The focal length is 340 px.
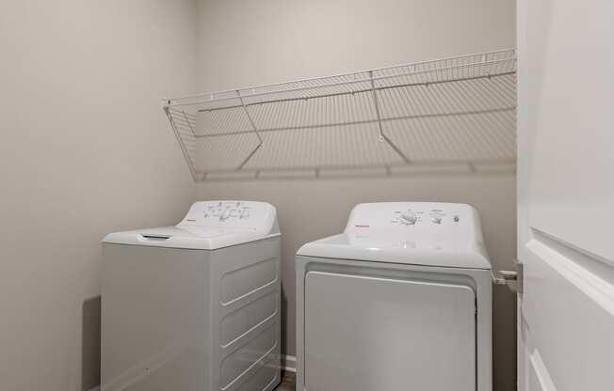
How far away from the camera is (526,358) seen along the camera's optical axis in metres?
0.65

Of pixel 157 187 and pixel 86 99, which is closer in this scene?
pixel 86 99

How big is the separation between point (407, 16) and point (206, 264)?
173cm

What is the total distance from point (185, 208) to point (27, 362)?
118 centimetres

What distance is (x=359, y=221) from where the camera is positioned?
1.80 metres

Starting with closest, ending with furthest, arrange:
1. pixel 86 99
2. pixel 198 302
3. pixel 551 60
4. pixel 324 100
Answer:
1. pixel 551 60
2. pixel 198 302
3. pixel 86 99
4. pixel 324 100

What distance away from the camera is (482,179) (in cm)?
178

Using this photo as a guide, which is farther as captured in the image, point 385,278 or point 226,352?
point 226,352

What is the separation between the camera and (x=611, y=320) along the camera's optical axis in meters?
0.27

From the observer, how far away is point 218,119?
8.04ft

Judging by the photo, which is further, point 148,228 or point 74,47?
point 148,228

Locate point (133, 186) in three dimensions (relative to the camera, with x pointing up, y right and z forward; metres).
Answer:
(0.05, -1.02, 2.00)

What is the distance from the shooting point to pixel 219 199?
2391 mm

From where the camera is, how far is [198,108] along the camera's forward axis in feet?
8.14

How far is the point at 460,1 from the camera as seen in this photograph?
1.83m

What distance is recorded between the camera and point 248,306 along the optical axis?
1728mm

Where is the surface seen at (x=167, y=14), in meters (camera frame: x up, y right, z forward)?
(1.21, -0.93, 2.26)

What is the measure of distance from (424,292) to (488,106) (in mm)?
1160

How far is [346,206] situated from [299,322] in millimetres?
875

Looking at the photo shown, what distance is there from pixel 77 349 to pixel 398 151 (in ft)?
6.50

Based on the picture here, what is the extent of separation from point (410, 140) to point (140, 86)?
5.37 ft

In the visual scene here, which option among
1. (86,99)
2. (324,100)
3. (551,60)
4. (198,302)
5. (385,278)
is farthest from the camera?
(324,100)

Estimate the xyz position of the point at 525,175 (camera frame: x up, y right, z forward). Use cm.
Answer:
(4, 41, 64)
